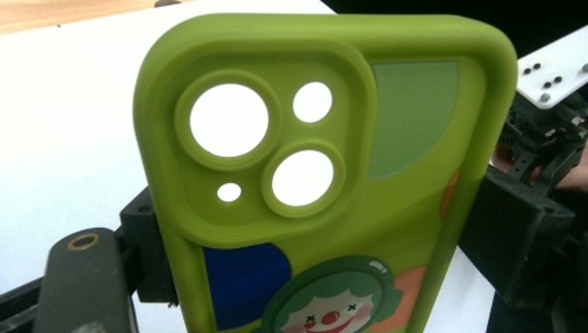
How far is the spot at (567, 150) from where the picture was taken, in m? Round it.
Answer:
0.24 metres
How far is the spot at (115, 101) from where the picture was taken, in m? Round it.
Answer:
0.27 metres
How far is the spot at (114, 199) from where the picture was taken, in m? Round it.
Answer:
0.23 metres
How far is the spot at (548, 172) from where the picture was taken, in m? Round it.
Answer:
0.24 metres
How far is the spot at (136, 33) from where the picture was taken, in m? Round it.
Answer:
0.33 metres
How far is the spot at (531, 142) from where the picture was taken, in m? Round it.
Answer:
0.25 metres
